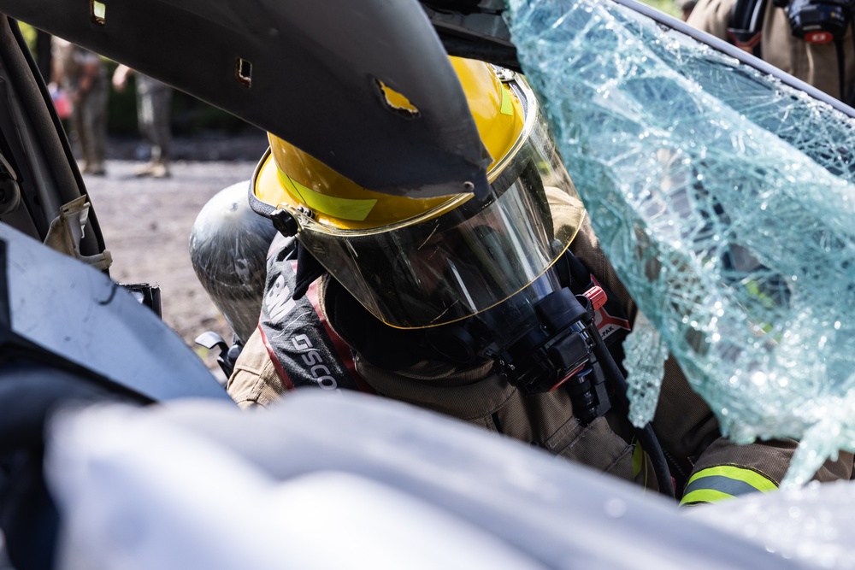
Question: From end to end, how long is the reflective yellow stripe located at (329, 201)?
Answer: 0.3 feet.

